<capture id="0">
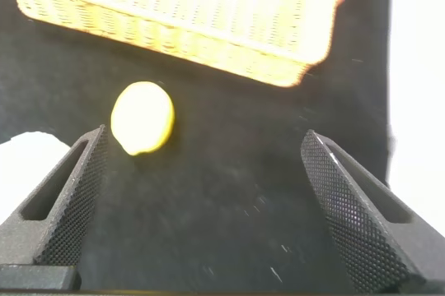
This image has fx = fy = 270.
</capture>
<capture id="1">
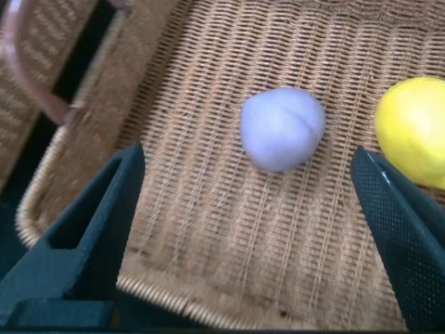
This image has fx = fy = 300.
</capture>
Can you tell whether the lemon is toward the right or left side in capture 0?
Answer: left
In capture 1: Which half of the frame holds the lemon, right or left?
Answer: right
